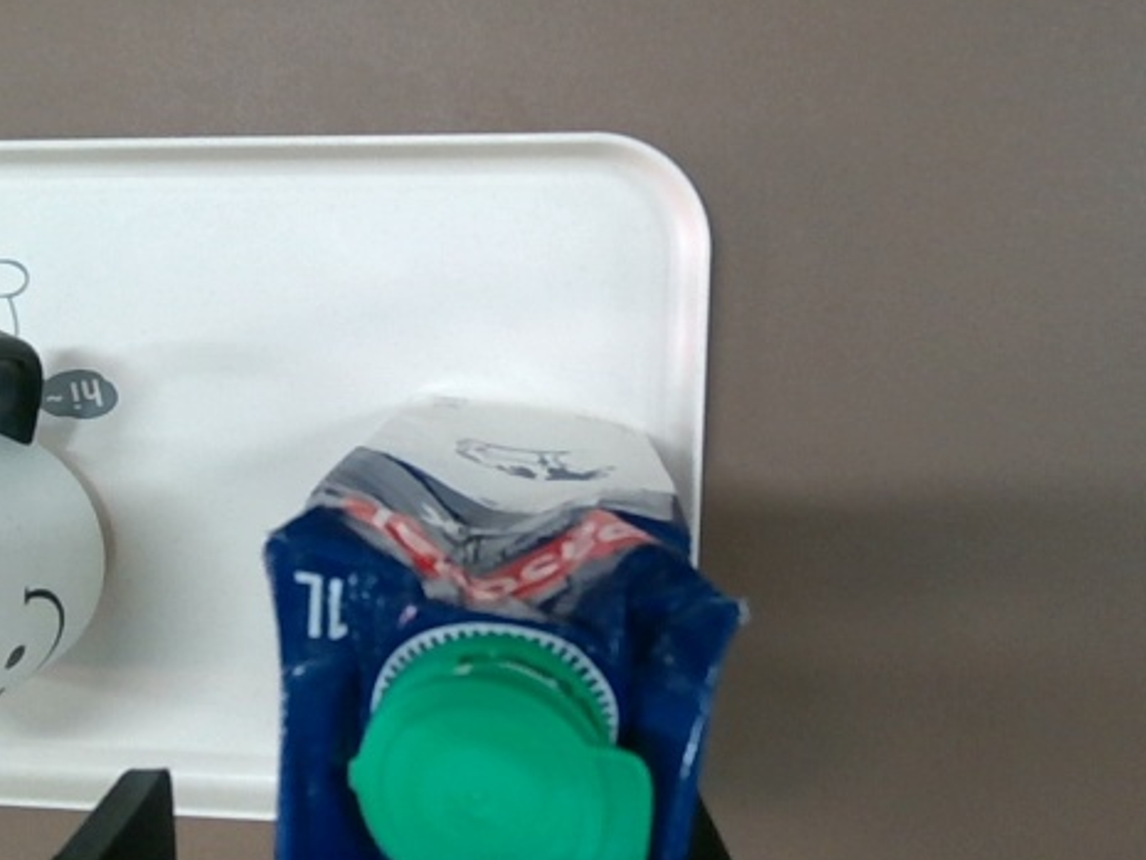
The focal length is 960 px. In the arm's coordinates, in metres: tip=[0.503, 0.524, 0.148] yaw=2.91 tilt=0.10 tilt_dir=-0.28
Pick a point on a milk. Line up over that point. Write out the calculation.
Milk: pixel (496, 779)
Where the gripper would land: (416, 811)
Gap right in the image ≈ 0.019 m
Gap up in the image ≈ 0.033 m
Image right, in the arm's axes = (cos(yaw), sin(yaw)) = (cos(2.91), sin(2.91)) = (-0.973, 0.230)
Image up, in the arm's axes = (-sin(yaw), cos(yaw)) = (-0.230, -0.973)
Move = gap right · image right + gap up · image up = 0.019 · (-0.973, 0.230) + 0.033 · (-0.230, -0.973) = (-0.026, -0.028) m
Target = tip + move = (0.503, 0.524) + (-0.026, -0.028) = (0.477, 0.496) m
Distance to move = √((-0.026)² + (-0.028)²) = 0.038 m
Already lined up (within 0.02 m)? 0.038 ≥ 0.02, so no
